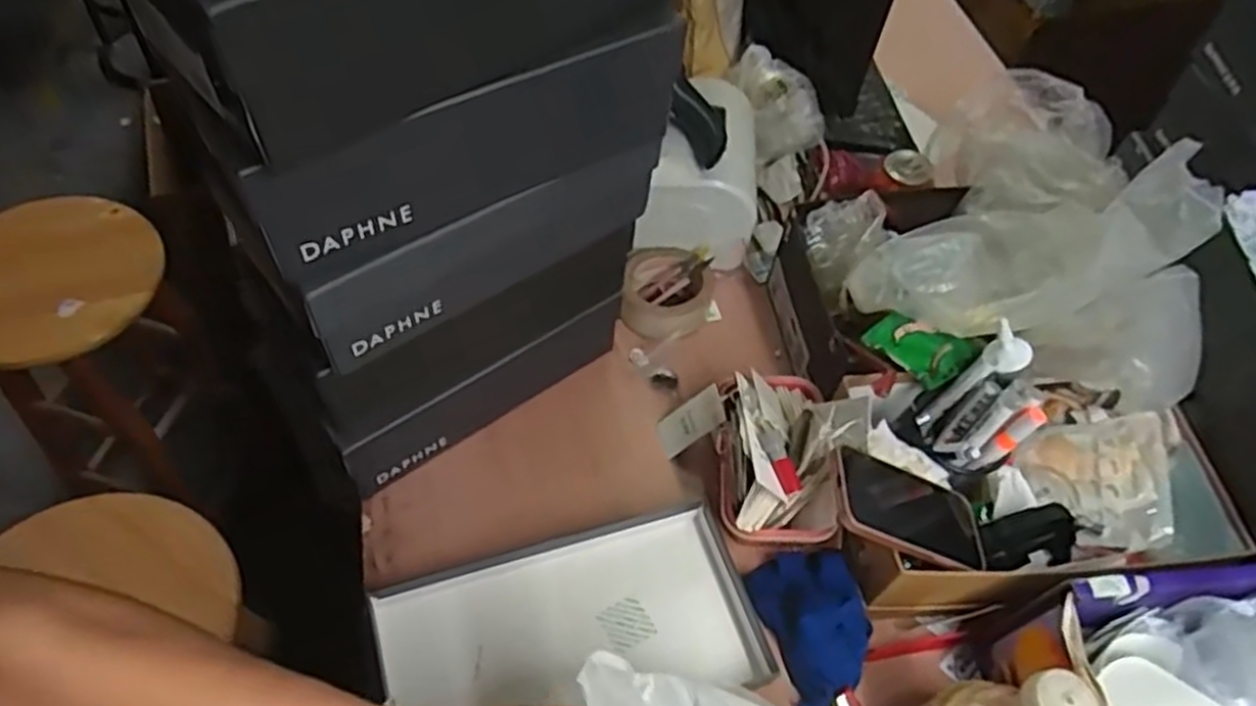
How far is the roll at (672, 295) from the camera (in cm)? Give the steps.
Endpoints: (664, 248), (664, 342)
Real span ≈ 10.3 cm
Span in pixels = 342 - 248 = 94 px
Focal length ≈ 790 px
Distance from the camera = focal length · real span / span in pixels = 790 · 10.3 / 94 = 86.6 cm
